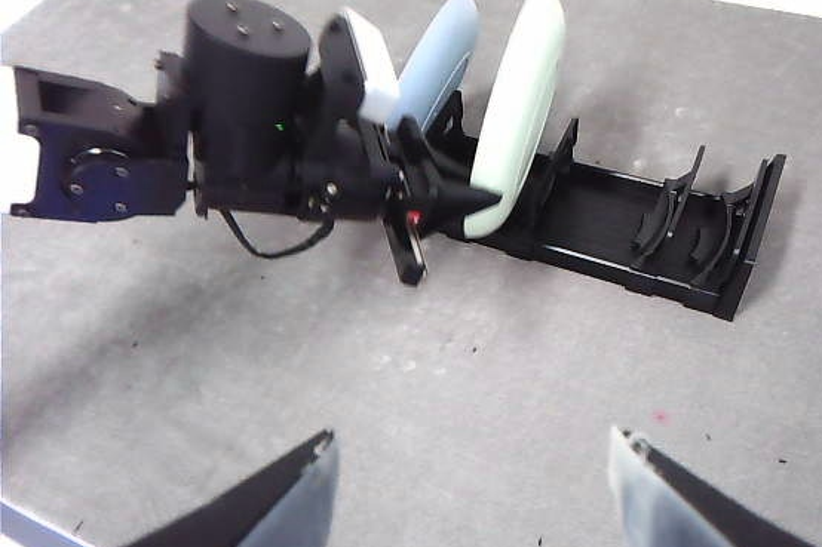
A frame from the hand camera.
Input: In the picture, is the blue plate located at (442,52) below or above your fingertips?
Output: Above.
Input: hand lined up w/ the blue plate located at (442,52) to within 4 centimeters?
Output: No.
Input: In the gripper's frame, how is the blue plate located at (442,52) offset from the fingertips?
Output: Left: 3.1 centimeters; up: 7.6 centimeters; forward: 41.1 centimeters.
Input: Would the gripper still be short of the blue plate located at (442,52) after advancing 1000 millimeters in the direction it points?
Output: No.
